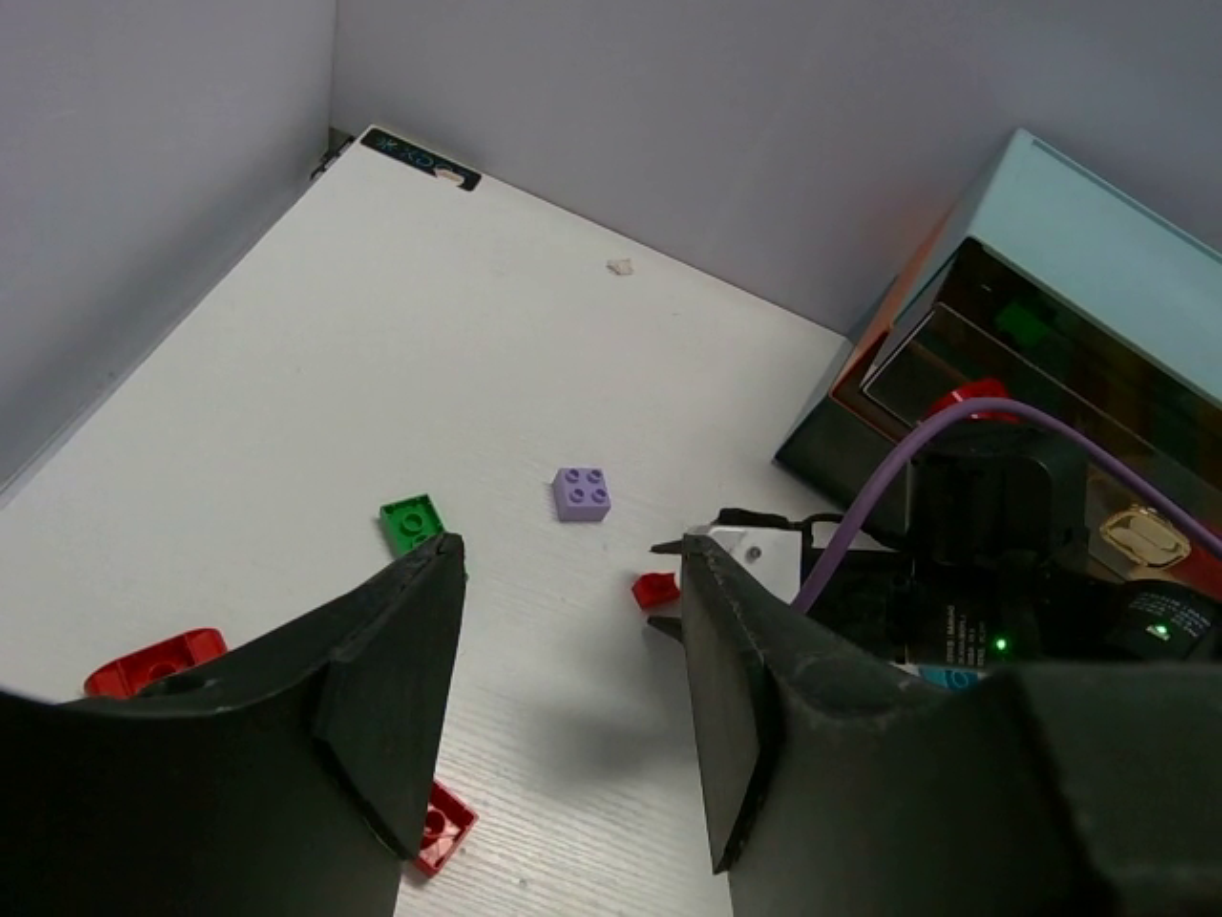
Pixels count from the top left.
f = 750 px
Q: A robot reported the red lego brick near x=121, y=679 as the more distant object compared with the lavender lego near x=579, y=488. Was that report accurate?
A: no
Q: Moving sideways at a steady speed, the red lego brick near x=121, y=679 would exit the picture quickest by heading which way, right or left?
A: left
Q: If you nudge a selection box from the red lego brick near x=121, y=679 to the lavender lego near x=579, y=488 on this image using arrow keys, do you press right or left?
A: right
Q: Rotate this image 180 degrees: would the red lego brick near x=121, y=679 then appear higher than the lavender lego near x=579, y=488?
A: yes
